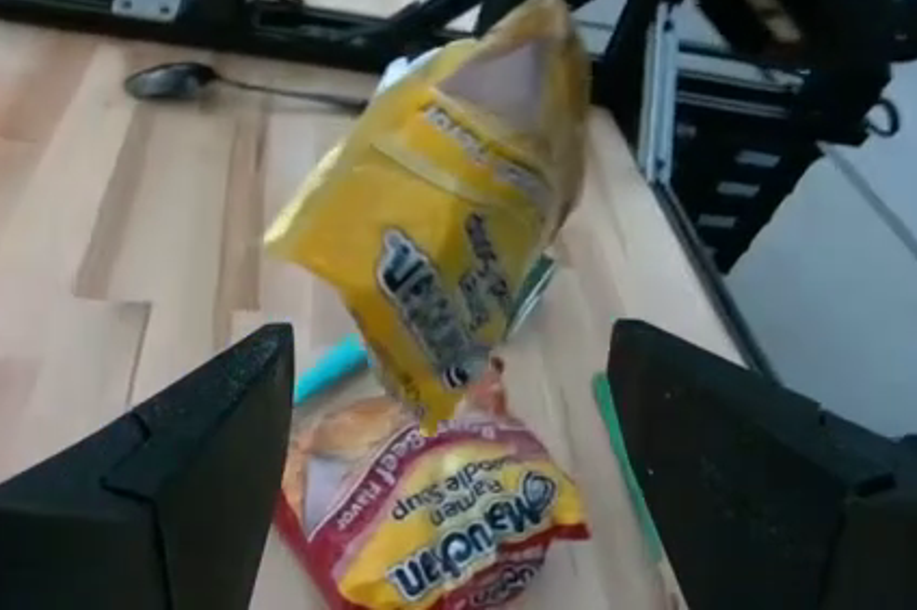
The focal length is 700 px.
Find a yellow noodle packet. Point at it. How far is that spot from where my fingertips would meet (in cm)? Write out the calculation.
Where the fingertips would meet: at (455, 349), depth ≈ 11.0 cm
Yellow noodle packet: at (420, 219), depth ≈ 17.1 cm
Ahead = object depth - fingertip depth = 17.1 - 11.0 = 6.1 cm
Right of the fingertips ≈ -0.3 cm
Down from the fingertips ≈ -2.1 cm
Distance = √(ahead² + right² + down²) = √(6.1² + (-0.3)² + (-2.1)²) = 6.5 cm
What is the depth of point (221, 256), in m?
0.419
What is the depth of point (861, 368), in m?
1.646
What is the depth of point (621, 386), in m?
0.102
